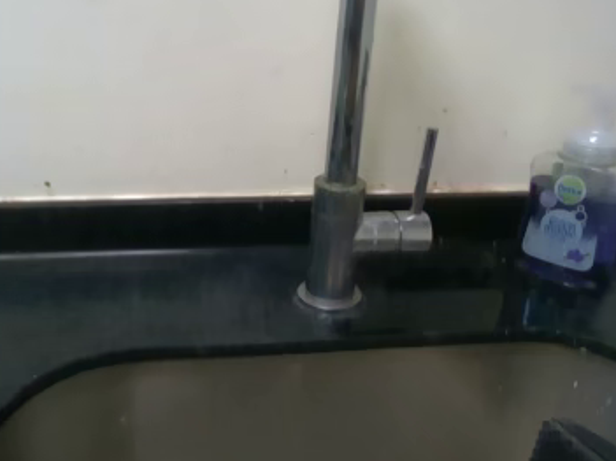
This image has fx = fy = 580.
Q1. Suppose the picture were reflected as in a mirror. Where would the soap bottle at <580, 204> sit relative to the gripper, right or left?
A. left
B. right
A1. A. left

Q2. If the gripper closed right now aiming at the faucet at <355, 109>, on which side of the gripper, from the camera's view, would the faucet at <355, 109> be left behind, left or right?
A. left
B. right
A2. B. right

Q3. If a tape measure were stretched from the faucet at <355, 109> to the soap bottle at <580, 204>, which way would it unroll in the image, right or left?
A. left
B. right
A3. B. right

